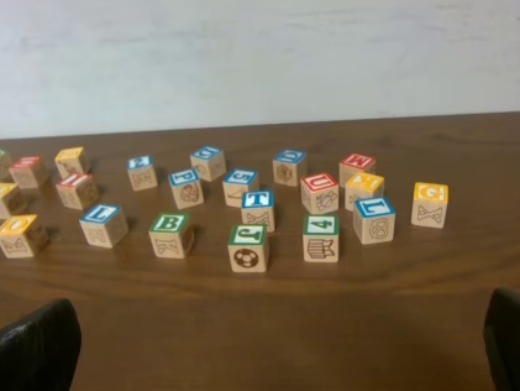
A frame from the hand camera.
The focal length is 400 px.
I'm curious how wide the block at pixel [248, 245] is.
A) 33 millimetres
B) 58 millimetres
A)
